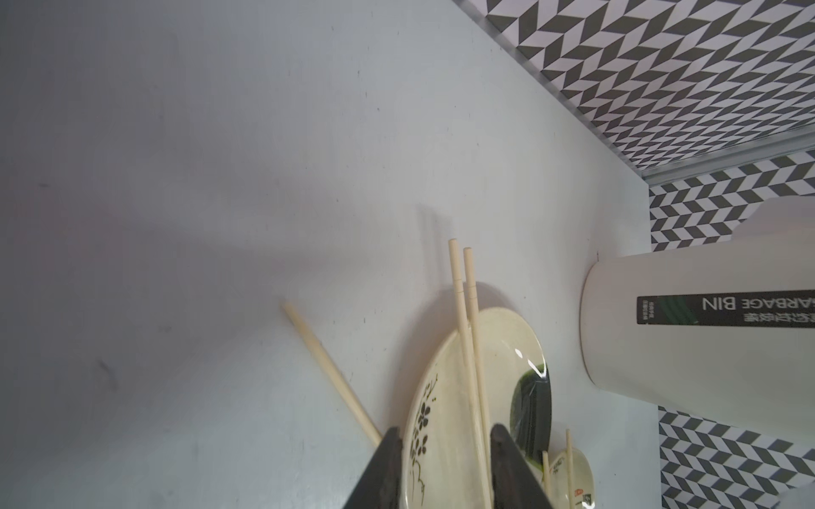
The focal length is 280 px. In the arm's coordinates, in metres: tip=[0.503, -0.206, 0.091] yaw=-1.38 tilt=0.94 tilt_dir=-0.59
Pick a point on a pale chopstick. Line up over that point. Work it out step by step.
Pale chopstick: pixel (312, 343)
Spot straight below the gripper: (343, 397)
Error right in the image ≈ -0.017 m
Error up in the image ≈ 0.025 m
Image right, in the arm's axes = (cos(yaw), sin(yaw)) = (cos(-1.38), sin(-1.38)) = (0.190, -0.982)
Image up, in the arm's axes = (-sin(yaw), cos(yaw)) = (0.982, 0.190)
Move = error right × image right + error up × image up = -0.017 × (0.190, -0.982) + 0.025 × (0.982, 0.190) = (0.021, 0.021) m
Target = tip + move = (0.503, -0.206) + (0.021, 0.021) = (0.524, -0.185) m
Distance to move = √(0.021² + 0.021²) = 0.030 m
Already lined up (within 0.02 m)? 0.030 ≥ 0.02, so no
